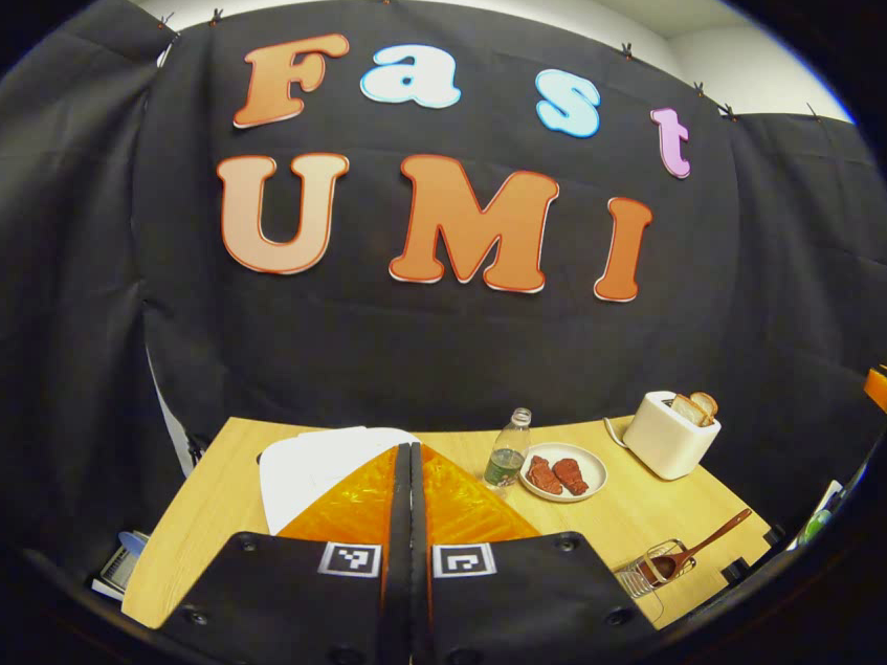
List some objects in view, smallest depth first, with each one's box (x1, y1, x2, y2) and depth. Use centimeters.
- glass bottle: [484, 407, 531, 496], 47.2 cm
- white toaster: [623, 391, 722, 480], 50.1 cm
- white plate: [519, 443, 607, 503], 55.6 cm
- brown fried chicken piece: [552, 458, 589, 495], 56.5 cm
- brown fried chicken piece: [526, 456, 562, 494], 56.7 cm
- blue letter: [361, 45, 461, 109], 60.1 cm
- blue letter: [535, 69, 600, 138], 62.4 cm
- orange letter: [217, 153, 349, 274], 65.8 cm
- orange letter: [390, 155, 559, 293], 67.9 cm
- orange letter: [594, 198, 652, 302], 70.2 cm

